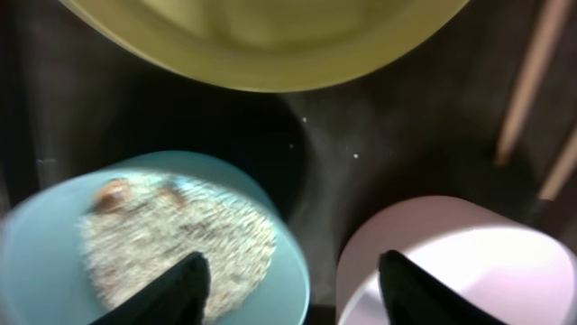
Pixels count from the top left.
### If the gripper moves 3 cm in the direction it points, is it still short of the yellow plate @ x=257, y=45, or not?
yes

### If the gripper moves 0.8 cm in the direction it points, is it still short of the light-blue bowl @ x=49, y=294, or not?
yes

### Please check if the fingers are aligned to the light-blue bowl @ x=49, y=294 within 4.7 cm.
no

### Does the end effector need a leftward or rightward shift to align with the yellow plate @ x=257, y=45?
The yellow plate @ x=257, y=45? left.

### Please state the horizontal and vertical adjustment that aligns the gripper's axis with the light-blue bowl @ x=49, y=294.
The gripper should go 10.7 cm left and 3.7 cm down.

